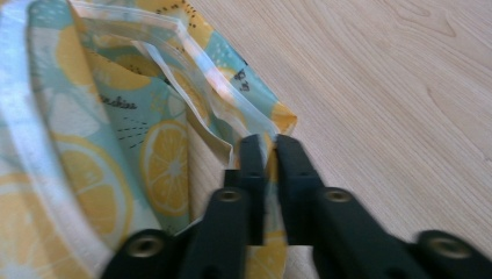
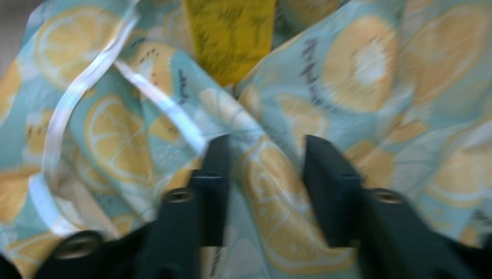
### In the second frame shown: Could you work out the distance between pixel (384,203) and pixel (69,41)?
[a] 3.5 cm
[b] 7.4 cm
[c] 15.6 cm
c

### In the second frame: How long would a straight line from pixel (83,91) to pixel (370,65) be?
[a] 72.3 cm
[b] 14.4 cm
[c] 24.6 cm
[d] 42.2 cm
b

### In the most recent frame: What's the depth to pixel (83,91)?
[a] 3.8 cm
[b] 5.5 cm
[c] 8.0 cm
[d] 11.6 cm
d

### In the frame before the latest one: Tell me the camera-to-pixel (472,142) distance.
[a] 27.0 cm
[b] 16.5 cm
b

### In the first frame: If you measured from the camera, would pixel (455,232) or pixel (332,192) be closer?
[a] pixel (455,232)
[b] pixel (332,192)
b

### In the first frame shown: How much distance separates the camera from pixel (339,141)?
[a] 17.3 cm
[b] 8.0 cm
a

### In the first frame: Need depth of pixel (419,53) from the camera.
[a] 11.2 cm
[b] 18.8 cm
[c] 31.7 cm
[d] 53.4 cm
b

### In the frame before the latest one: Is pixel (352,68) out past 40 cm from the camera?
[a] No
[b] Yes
a

